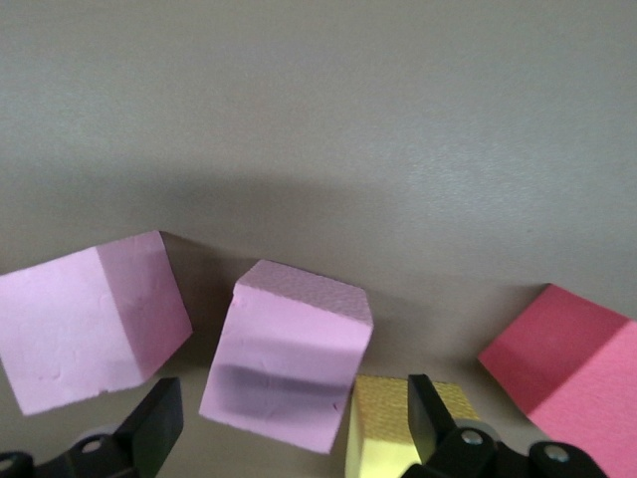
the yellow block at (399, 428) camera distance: 17.7 centimeters
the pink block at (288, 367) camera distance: 16.0 centimeters
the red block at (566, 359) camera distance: 16.6 centimeters
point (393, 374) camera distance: 22.3 centimeters
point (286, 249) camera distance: 21.4 centimeters
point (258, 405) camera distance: 16.3 centimeters
